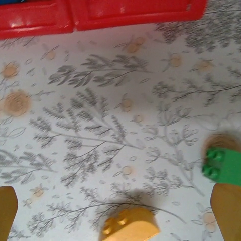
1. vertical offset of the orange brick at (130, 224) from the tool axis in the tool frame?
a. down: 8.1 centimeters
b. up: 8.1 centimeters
a
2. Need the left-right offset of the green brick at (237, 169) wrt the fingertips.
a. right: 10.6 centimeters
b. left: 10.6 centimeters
a
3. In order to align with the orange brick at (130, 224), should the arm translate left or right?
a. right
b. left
a
